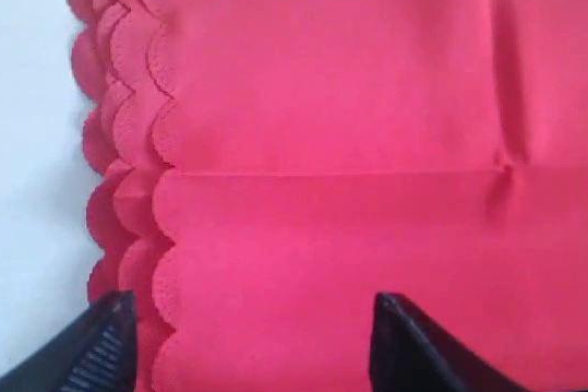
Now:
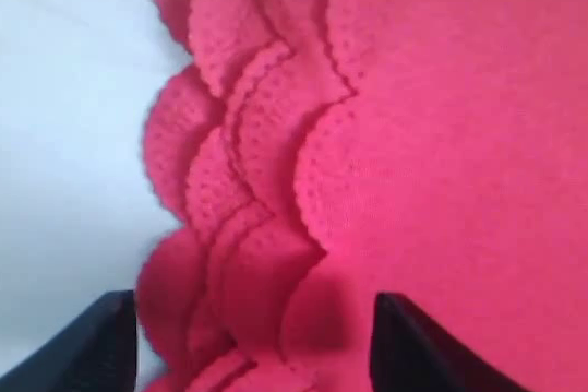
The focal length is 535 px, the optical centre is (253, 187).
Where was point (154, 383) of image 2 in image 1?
[81, 33]
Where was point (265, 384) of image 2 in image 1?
[140, 22]
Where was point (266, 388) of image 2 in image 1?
[141, 24]
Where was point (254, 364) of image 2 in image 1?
[132, 10]
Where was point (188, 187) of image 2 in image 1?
out of view
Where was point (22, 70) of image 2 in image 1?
out of view
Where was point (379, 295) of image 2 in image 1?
on the gripper
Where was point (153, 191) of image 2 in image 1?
out of view
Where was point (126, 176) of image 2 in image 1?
out of view
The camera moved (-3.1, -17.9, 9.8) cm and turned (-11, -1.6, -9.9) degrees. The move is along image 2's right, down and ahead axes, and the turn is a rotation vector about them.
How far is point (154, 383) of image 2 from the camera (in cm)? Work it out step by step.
Same point in image 1: (81, 33)
Lens distortion: small
Without the rotation = (81, 33) rotated by (11, 1.6, 9.9) degrees = (124, -113)
Disparity in y = -113 − 383 = -496 px
Pixels from centre = -113 − 187 = -300 px
Depth = (focal length × move down − pixels from centre × move ahead) / disparity = (535 × (-17.9) − (-300) × 9.8) / (-496) = (-9576.5 − (-2940)) / (-496) = -6636.5 / (-496) = 13.4 cm
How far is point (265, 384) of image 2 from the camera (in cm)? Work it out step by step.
Same point in image 1: (140, 22)
Lens distortion: small
Without the rotation = (140, 22) rotated by (11, 1.6, 9.9) degrees = (188, -115)
Disparity in y = -115 − 384 = -499 px
Pixels from centre = -115 − 187 = -302 px
Depth = (focal length × move down − pixels from centre × move ahead) / disparity = (535 × (-17.9) − (-302) × 9.8) / (-499) = (-9576.5 − (-2959.6)) / (-499) = -6616.9 / (-499) = 13.3 cm
